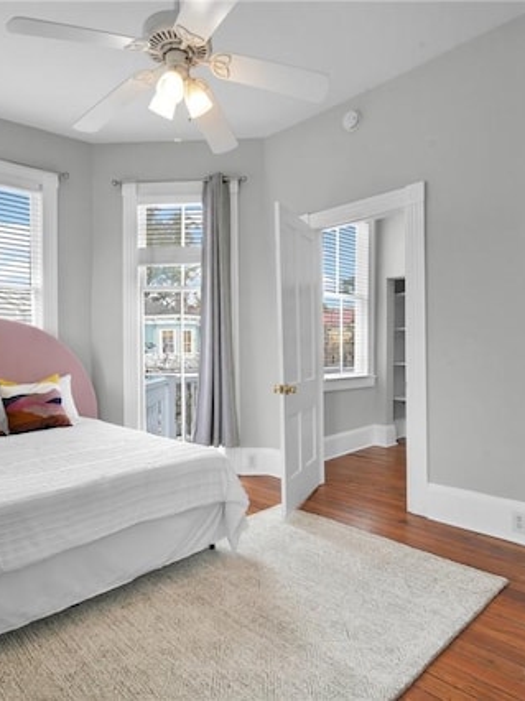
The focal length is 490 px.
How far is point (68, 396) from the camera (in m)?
3.77
